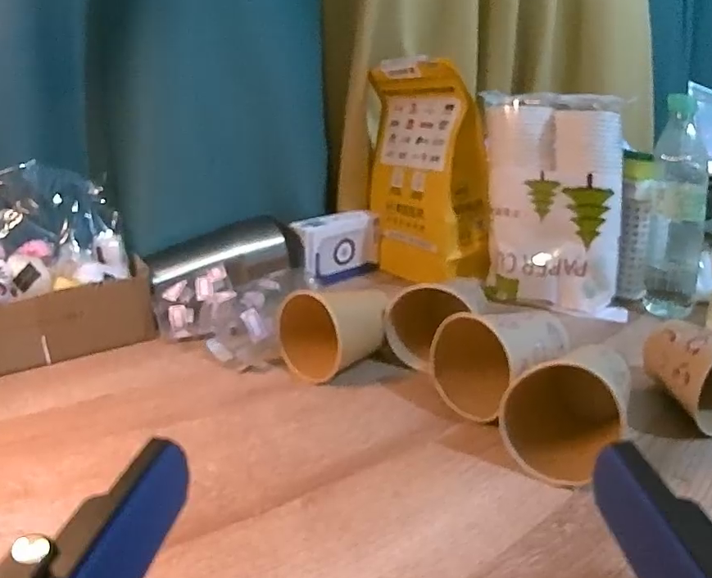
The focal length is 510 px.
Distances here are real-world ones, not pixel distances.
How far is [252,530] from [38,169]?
409 mm

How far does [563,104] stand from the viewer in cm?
45.1

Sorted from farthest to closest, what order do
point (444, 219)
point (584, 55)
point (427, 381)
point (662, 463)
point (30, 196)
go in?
point (584, 55) > point (444, 219) > point (30, 196) > point (427, 381) > point (662, 463)

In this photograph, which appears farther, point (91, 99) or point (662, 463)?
point (91, 99)

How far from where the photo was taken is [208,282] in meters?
0.443

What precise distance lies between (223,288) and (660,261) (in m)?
0.440

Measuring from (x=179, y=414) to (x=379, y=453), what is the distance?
145 mm

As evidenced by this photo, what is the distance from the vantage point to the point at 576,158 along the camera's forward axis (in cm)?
44.6

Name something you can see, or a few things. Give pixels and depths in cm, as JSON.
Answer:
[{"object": "wooden table", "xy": [309, 556], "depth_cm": 21.2}]

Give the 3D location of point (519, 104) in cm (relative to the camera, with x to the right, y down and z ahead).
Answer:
(16.4, -19.0, 46.9)

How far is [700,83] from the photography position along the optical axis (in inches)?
48.21

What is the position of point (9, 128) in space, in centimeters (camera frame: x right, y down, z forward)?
(-35.0, -16.4, 39.9)

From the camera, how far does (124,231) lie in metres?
0.499

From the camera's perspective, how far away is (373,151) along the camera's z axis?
619 mm

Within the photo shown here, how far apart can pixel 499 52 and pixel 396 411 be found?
59.4 centimetres

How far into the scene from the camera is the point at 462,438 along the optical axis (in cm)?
30.4

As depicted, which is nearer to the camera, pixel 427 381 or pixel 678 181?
pixel 427 381

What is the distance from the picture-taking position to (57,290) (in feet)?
1.274
